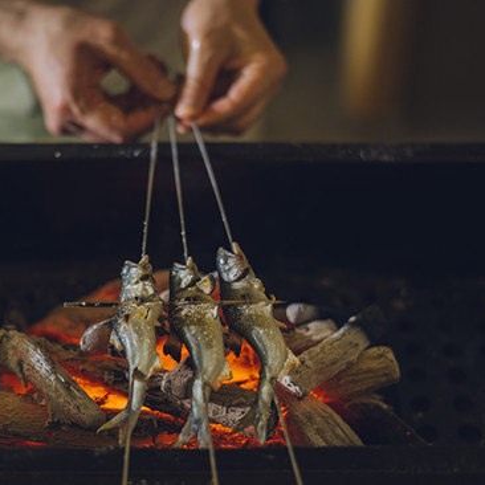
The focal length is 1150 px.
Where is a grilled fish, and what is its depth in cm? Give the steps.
Position in the image: (253, 333)
Edge pixels: (235, 243), (267, 439)
Size in the image = sqrt((267 - 235)^2 + (439 - 243)^2) = 199 px
Physical size: about 15.7 cm
Distance from the camera = focal length * physical size / size in the image = 1150 * 15.7 / 199 = 90.7 cm
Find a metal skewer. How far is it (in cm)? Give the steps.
Position in the image: (178, 302)
Edge pixels: (64, 305), (286, 302)
Size in the image = sqrt((286 - 64)^2 + (305 - 302)^2) = 222 px
Physical size: about 17.6 cm
Distance from the camera = focal length * physical size / size in the image = 1150 * 17.6 / 222 = 91.2 cm
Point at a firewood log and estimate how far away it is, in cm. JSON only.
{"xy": [58, 435], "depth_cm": 96.1}
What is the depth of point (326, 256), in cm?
116.1
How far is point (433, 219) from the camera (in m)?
1.129
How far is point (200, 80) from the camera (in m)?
1.149
